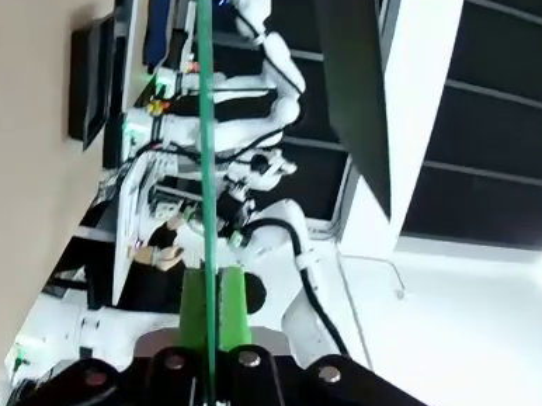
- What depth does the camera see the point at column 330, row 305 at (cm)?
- 471.8 centimeters
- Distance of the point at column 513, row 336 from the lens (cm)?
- 455.9 centimeters
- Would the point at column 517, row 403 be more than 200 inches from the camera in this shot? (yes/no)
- no
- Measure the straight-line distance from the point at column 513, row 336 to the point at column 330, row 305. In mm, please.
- 1889 millimeters
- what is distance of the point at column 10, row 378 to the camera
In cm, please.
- 86.7 centimeters
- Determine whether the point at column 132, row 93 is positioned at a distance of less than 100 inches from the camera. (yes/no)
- yes
